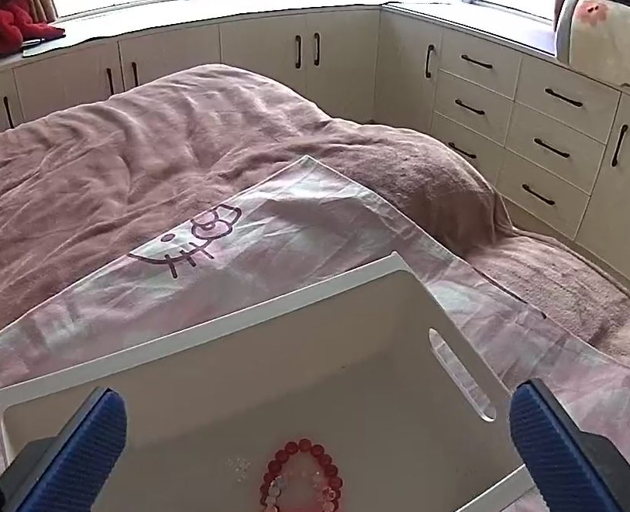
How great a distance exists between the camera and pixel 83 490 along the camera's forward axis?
3.28 inches

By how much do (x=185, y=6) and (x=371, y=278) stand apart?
1.820m

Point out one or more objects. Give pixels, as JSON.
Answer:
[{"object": "red bracelet", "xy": [301, 486]}]

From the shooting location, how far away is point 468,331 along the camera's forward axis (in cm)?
41.6

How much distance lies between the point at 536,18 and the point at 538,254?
1.780 m

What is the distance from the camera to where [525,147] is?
1427 mm

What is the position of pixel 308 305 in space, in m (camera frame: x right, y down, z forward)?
(-0.004, 0.032, 0.304)

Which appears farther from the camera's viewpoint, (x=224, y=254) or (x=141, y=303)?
(x=224, y=254)

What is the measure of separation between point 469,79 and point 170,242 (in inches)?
55.08

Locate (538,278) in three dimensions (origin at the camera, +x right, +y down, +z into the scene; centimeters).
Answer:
(24.2, 2.5, 47.8)

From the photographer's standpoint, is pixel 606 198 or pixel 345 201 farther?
pixel 606 198

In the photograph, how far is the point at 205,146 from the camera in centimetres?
72.0

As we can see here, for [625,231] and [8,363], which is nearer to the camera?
[8,363]

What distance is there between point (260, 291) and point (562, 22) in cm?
123.8

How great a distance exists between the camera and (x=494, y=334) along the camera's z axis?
41.3cm

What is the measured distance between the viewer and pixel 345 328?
0.344 metres

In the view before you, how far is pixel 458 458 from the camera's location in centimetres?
32.1

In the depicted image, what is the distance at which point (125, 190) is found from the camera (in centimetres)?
64.2
